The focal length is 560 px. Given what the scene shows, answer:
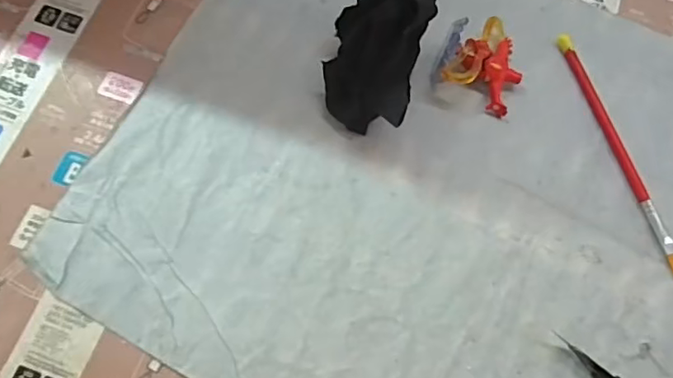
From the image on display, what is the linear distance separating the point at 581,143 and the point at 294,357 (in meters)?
0.201

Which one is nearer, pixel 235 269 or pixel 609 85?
pixel 235 269

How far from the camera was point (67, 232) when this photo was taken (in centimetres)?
30.3

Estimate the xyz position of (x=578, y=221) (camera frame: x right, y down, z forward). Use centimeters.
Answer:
(13.5, 1.8, 31.0)

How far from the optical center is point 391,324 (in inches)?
11.48

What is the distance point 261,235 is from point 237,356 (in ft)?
0.207

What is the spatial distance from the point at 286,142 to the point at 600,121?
184mm

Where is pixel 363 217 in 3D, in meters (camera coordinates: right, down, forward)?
(0.015, 0.016, 0.309)

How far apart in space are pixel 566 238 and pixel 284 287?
15.5 cm

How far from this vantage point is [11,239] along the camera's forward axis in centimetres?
30.1

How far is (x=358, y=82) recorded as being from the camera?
30.6 cm

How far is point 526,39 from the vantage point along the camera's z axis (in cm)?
34.4

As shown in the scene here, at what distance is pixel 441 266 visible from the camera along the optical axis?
301 mm

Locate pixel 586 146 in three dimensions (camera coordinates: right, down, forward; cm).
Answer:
(14.6, -2.5, 32.3)

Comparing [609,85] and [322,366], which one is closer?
[322,366]

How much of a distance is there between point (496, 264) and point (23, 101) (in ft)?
0.936

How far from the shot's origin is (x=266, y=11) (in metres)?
0.348

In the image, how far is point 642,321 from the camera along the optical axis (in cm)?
29.5

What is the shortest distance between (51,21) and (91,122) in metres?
0.075

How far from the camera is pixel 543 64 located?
1.109 ft
